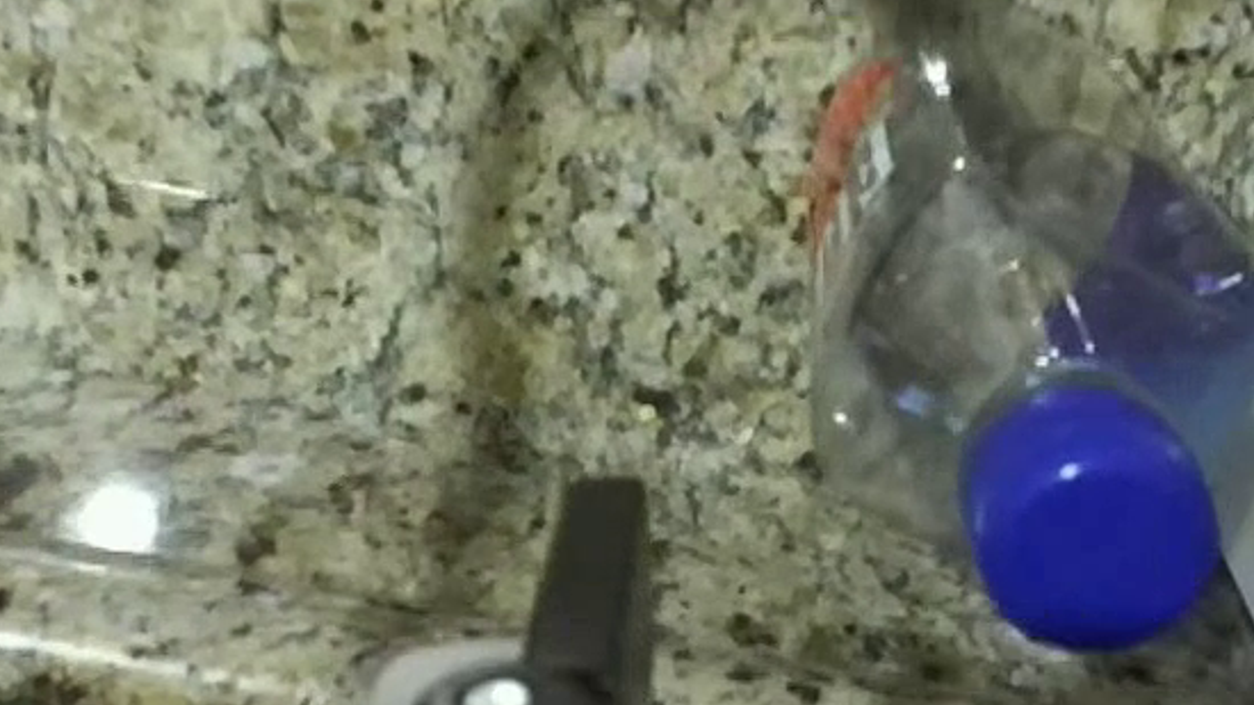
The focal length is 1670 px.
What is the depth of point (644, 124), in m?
0.363
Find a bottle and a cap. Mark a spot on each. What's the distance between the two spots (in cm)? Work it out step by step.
Bottle: pixel (1047, 297), depth ≈ 23.2 cm
Cap: pixel (1088, 509), depth ≈ 20.5 cm
Offset in the image plane ≈ 2.7 cm
Depth offset = 23.2 - 20.5 = 2.7 cm
Straight-line distance = sqrt(offset in the image plane^2 + depth offset^2) = sqrt(2.7^2 + 2.7^2) = 3.8 cm
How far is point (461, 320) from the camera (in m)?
0.379
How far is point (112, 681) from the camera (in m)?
0.284
